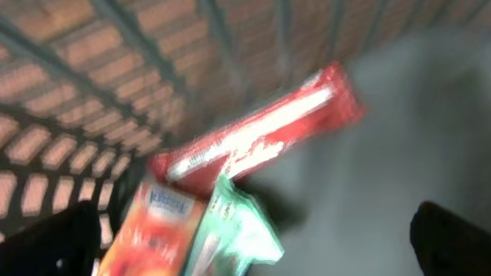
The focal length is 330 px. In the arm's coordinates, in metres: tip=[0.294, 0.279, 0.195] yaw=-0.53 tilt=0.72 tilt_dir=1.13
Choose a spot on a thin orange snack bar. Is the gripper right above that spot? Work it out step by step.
Thin orange snack bar: at (143, 260)
Where the gripper would land: (267, 203)
Gap right in the picture ~ -0.084 m
Gap up in the picture ~ -0.039 m
Picture right, in the arm's axes = (cos(yaw), sin(yaw)) = (cos(-0.53), sin(-0.53)) = (0.863, -0.506)
Picture up, in the arm's axes = (-sin(yaw), cos(yaw)) = (0.506, 0.863)
Move = gap right * picture right + gap up * picture up = -0.084 * (0.863, -0.506) + (-0.039) * (0.506, 0.863) = (-0.092, 0.009) m
Target = tip + move = (0.294, 0.279) + (-0.092, 0.009) = (0.202, 0.288) m
Length of the move = sqrt((-0.092)**2 + 0.009**2) = 0.092 m
Lined up (within 0.02 m)? 0.092 >= 0.02, so no
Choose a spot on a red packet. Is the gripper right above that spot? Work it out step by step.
Red packet: at (321, 108)
Where the gripper would land: (267, 203)
Gap right in the picture ~ 0.047 m
Gap up in the picture ~ 0.078 m
Picture right, in the arm's axes = (cos(yaw), sin(yaw)) = (cos(-0.53), sin(-0.53)) = (0.863, -0.506)
Picture up, in the arm's axes = (-sin(yaw), cos(yaw)) = (0.506, 0.863)
Move = gap right * picture right + gap up * picture up = 0.047 * (0.863, -0.506) + 0.078 * (0.506, 0.863) = (0.080, 0.044) m
Target = tip + move = (0.294, 0.279) + (0.080, 0.044) = (0.374, 0.323) m
Length of the move = sqrt(0.080**2 + 0.044**2) = 0.091 m
Lined up (within 0.02 m)? 0.091 >= 0.02, so no
